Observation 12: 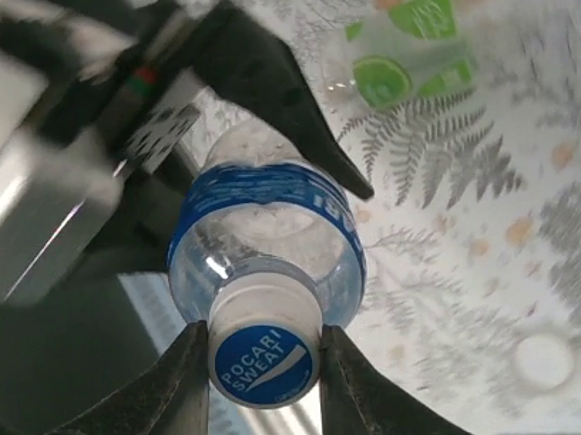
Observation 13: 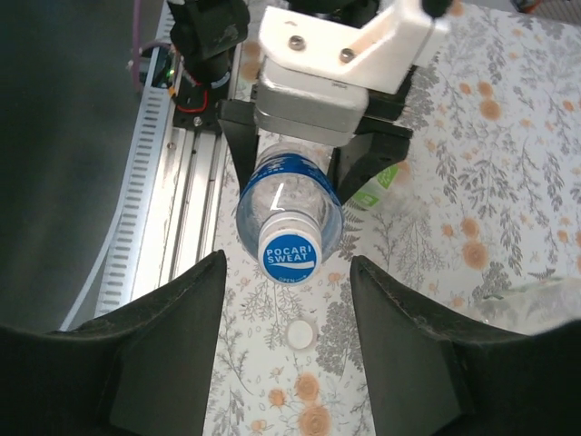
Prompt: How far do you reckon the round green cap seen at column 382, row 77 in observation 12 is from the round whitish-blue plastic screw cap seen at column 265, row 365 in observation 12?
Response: approximately 0.298 metres

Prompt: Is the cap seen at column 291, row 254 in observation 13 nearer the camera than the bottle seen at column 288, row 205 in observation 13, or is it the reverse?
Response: the cap

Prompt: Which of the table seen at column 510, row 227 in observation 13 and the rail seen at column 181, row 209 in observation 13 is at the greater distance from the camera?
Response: the table

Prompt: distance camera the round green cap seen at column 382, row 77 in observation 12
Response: approximately 0.393 metres

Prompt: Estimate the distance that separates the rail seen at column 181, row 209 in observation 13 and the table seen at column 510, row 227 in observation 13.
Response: approximately 0.492 metres

